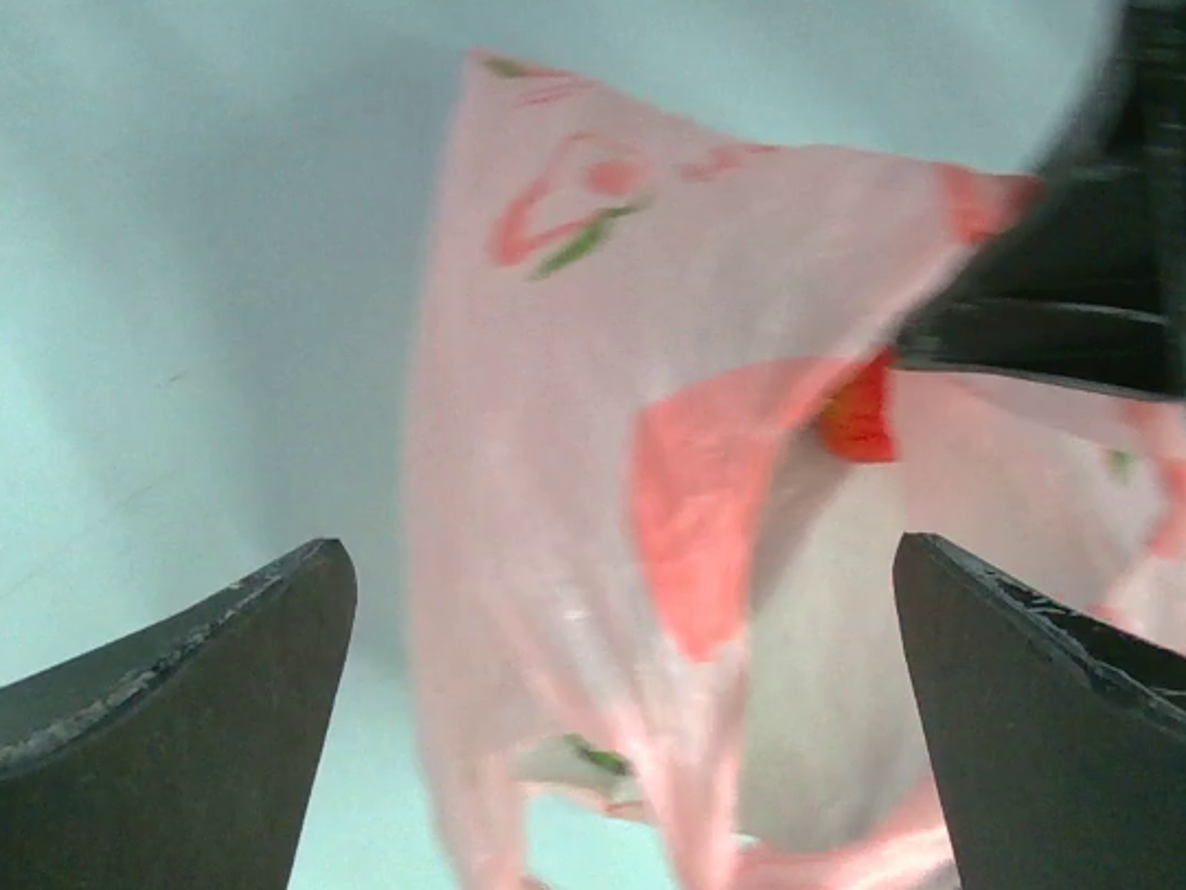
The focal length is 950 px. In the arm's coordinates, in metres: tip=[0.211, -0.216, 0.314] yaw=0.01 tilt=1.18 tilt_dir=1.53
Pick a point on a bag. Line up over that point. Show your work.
Bag: at (660, 511)
Spot straight below the gripper: (580, 617)
Error right in the picture ≈ 0.018 m
Error up in the picture ≈ 0.024 m
Picture right, in the arm's axes = (cos(yaw), sin(yaw)) = (cos(0.01), sin(0.01)) = (1.000, 0.010)
Picture up, in the arm's axes = (-sin(yaw), cos(yaw)) = (-0.010, 1.000)
Move = error right × picture right + error up × picture up = 0.018 × (1.000, 0.010) + 0.024 × (-0.010, 1.000) = (0.018, 0.024) m
New position = tip + move = (0.211, -0.216) + (0.018, 0.024) = (0.229, -0.192) m
Distance to move = √(0.018² + 0.024²) = 0.030 m
Lined up to begin with (within 0.02 m)? 0.030 ≥ 0.02, so no
